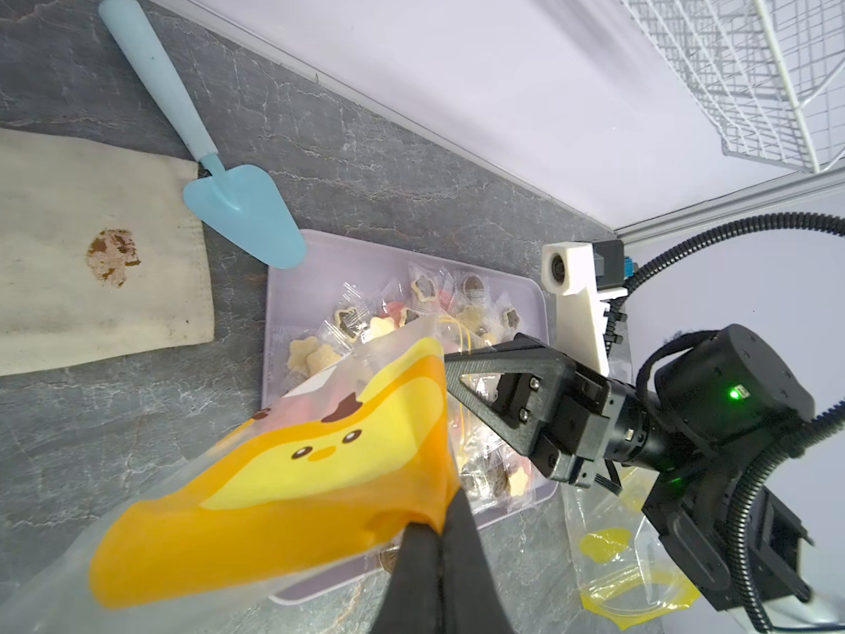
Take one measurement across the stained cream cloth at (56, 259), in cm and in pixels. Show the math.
Real span ≈ 13.3 cm
Edges: (56, 137), (56, 367)
Span in the image = 367 - 137 = 230 px
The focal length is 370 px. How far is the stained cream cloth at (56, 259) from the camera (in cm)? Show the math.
Depth = focal length * real span / span in the image = 370 * 13.3 / 230 = 21.4 cm
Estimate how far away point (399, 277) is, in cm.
38.3
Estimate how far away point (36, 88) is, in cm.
23.3
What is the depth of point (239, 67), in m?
0.320
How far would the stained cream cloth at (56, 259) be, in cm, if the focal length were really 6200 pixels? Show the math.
Depth = focal length * real span / span in the image = 6200 * 13.3 / 230 = 358.5 cm
